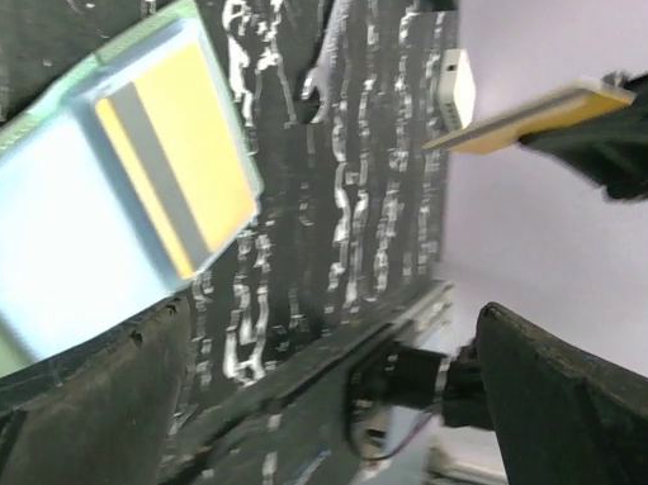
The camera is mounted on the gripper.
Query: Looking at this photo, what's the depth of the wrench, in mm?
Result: 359
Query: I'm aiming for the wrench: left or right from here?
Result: left
